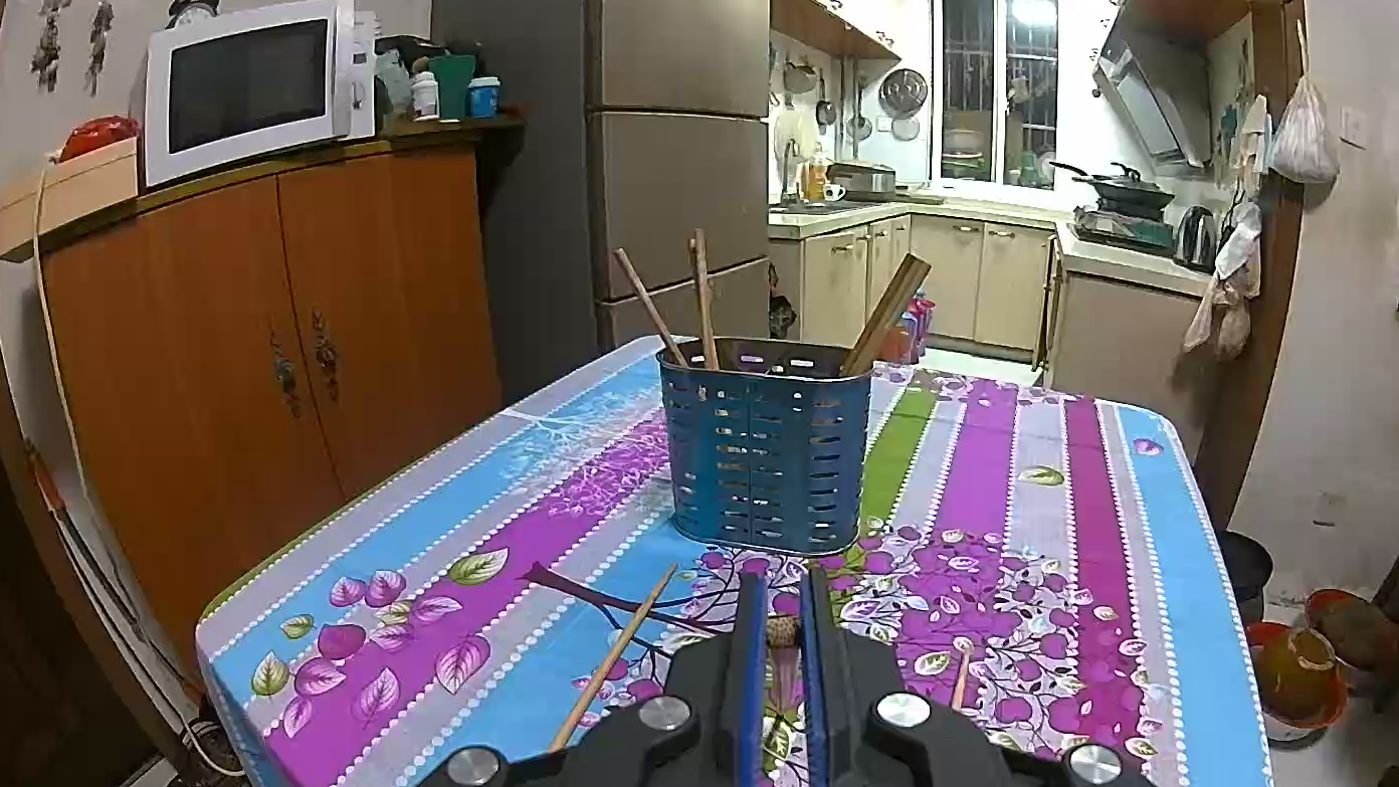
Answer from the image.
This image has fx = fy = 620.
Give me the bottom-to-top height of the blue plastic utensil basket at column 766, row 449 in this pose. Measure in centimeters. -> It stands 13.8 cm high.
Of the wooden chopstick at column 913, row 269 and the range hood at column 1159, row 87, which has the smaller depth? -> Going with the wooden chopstick.
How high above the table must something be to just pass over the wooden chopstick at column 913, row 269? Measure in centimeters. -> Its top is 20.4 cm up.
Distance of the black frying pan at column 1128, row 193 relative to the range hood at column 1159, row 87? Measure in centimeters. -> That's roughly 44.0 cm.
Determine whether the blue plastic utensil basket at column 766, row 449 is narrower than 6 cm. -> no
